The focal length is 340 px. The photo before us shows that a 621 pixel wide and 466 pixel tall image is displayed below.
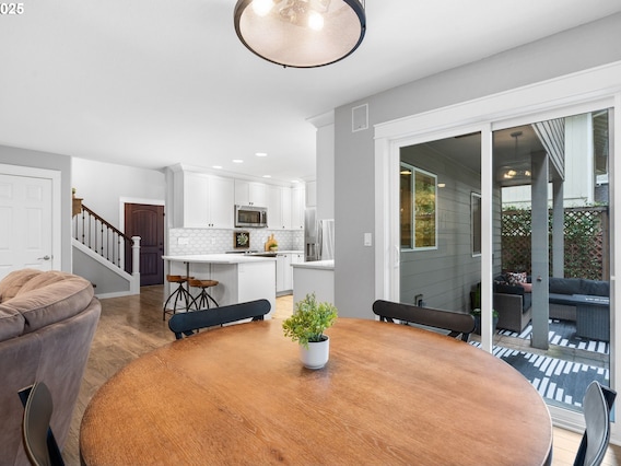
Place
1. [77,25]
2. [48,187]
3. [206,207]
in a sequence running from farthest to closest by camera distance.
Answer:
[206,207] > [48,187] > [77,25]

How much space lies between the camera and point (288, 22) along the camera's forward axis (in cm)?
143

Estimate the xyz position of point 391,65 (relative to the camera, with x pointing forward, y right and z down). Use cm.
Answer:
(251, 60, -123)

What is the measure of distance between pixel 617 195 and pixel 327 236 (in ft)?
16.9

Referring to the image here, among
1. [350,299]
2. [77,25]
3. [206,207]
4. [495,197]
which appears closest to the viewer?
[77,25]

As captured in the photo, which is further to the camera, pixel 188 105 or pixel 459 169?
pixel 188 105

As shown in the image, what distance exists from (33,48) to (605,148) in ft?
12.2

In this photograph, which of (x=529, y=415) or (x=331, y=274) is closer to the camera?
(x=529, y=415)

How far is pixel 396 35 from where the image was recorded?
7.02 ft

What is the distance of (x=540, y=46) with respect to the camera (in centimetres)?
214

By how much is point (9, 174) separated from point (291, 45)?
5.16 meters

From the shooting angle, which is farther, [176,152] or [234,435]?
[176,152]

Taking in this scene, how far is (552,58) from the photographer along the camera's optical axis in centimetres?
210

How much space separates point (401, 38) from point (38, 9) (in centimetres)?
210

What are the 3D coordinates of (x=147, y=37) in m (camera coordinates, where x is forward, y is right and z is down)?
(2.23, -1.03, -1.24)

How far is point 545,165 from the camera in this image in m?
2.32

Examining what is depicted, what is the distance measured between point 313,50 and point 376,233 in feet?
5.77

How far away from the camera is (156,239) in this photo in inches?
360

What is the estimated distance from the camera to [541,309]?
7.72 ft

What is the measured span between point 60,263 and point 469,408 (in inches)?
237

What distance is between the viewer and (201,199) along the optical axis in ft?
20.7

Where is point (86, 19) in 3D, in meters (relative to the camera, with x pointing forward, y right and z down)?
(2.05, -1.29, -1.24)

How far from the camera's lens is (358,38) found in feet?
4.58
